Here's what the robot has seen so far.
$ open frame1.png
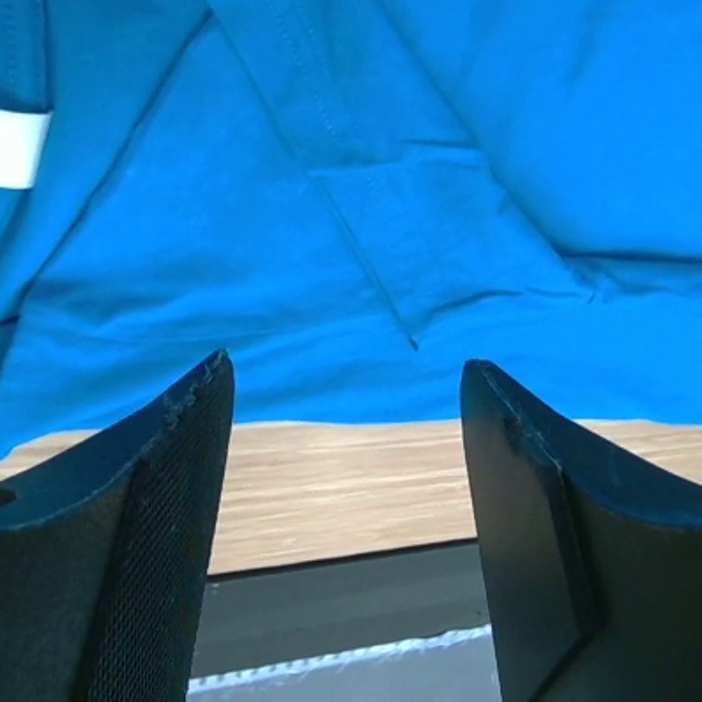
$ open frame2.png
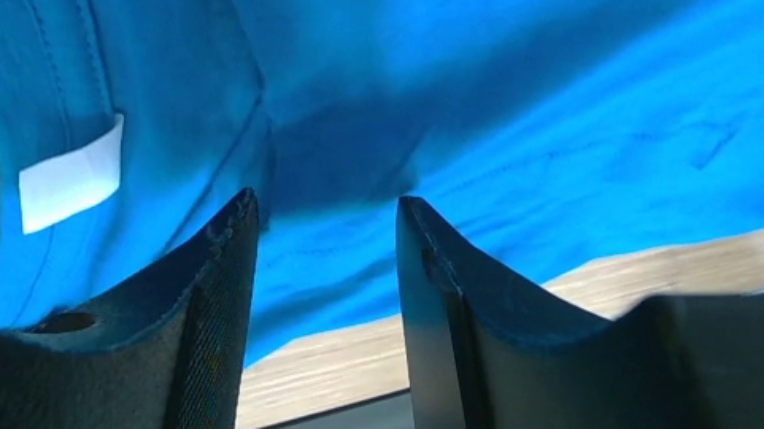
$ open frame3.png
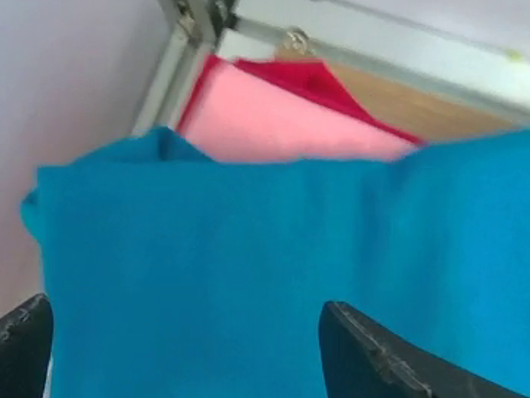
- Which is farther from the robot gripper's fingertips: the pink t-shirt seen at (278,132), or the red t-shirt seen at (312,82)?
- the red t-shirt
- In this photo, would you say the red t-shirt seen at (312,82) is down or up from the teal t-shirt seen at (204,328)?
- up
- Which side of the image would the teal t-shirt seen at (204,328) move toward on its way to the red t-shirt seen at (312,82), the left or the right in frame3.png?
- right
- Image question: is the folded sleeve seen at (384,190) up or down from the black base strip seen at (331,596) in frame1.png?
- up
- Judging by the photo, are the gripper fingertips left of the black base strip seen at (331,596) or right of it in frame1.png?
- right
